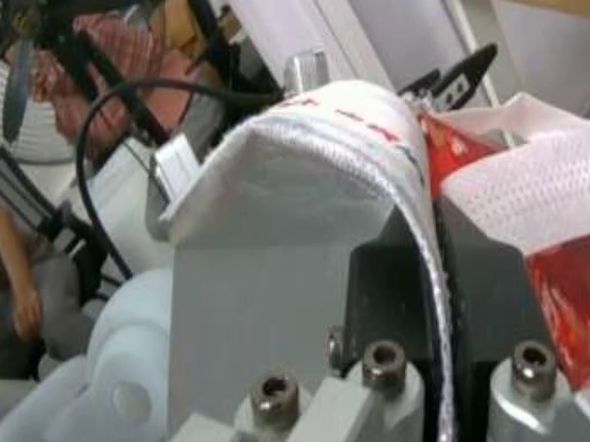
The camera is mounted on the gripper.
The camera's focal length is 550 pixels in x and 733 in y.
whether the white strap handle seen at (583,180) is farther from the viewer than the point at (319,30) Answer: no
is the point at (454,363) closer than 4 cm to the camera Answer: no
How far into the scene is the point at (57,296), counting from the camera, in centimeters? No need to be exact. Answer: I'd estimate 192 cm.
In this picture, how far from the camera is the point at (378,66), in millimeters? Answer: That's 1143 mm.
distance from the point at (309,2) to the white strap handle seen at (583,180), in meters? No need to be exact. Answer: It's about 0.96 m.
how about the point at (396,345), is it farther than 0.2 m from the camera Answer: no
